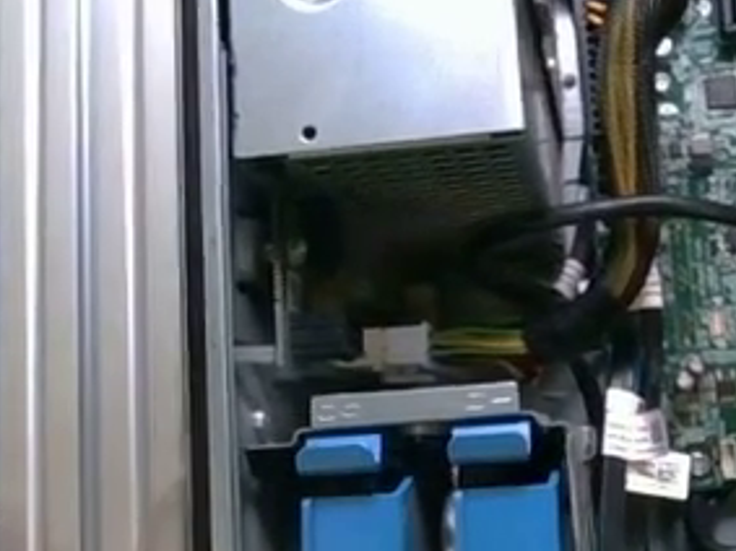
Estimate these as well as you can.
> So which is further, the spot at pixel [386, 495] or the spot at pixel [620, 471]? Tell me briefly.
Looks like the spot at pixel [620, 471].
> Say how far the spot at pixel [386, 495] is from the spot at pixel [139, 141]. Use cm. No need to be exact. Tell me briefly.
About 25 cm apart.
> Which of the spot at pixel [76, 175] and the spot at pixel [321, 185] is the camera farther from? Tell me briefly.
It's the spot at pixel [76, 175].
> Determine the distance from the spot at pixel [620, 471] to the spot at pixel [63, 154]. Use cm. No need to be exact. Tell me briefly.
About 27 cm apart.
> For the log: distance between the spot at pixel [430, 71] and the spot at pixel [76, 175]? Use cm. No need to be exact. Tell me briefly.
Straight line: 25 cm.
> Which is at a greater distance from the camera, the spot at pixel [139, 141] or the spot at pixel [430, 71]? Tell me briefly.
The spot at pixel [139, 141] is the farther one.
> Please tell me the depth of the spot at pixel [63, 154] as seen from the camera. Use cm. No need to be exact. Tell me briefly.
44 cm or so.
